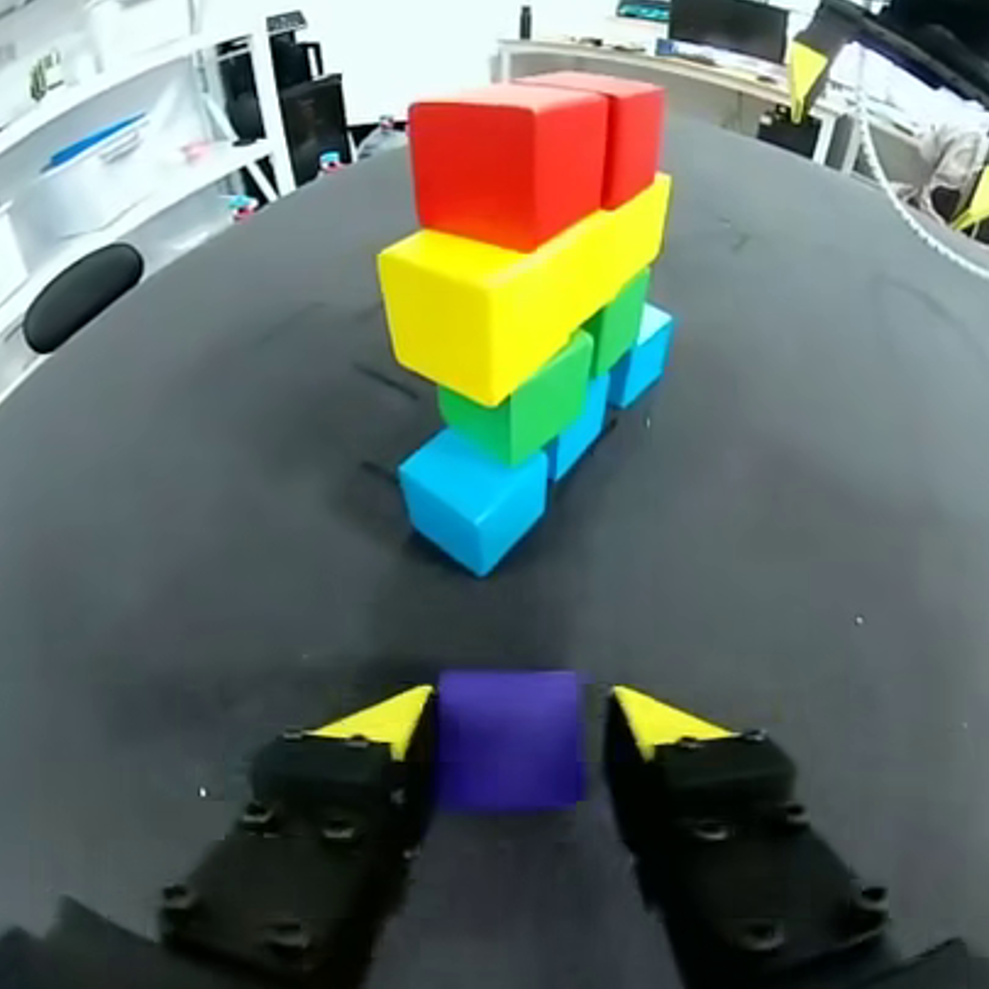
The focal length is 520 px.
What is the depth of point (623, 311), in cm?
14.6
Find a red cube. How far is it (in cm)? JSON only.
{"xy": [506, 157], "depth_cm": 7.9}
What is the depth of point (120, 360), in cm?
22.2
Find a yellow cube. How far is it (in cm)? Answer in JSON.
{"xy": [479, 311], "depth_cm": 9.2}
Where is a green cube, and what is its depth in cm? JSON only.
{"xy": [511, 428], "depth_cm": 12.2}
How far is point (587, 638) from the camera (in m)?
0.14
